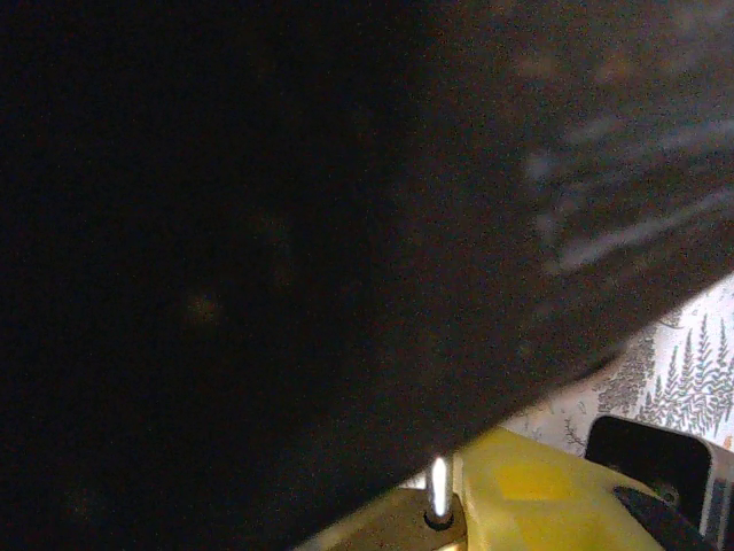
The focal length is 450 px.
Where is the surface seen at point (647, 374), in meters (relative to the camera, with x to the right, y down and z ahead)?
(0.146, 0.052, 0.233)

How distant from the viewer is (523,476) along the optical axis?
0.072 m

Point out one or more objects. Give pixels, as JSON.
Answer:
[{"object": "thin silvery shackle", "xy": [438, 488]}]

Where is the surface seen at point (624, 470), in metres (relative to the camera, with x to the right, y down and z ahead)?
(0.091, 0.069, 0.159)

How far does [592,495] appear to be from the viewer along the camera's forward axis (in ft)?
0.200

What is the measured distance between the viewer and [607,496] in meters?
0.060

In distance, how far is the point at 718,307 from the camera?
27.4 centimetres

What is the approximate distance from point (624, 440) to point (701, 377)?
16.4 cm

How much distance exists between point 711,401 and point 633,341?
14.1 cm

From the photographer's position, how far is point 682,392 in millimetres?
266

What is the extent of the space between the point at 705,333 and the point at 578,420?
0.445ft

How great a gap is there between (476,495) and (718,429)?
35.6cm

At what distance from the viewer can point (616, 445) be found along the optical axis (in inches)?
6.47

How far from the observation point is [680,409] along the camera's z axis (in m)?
0.270

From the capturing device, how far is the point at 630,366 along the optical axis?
0.723ft
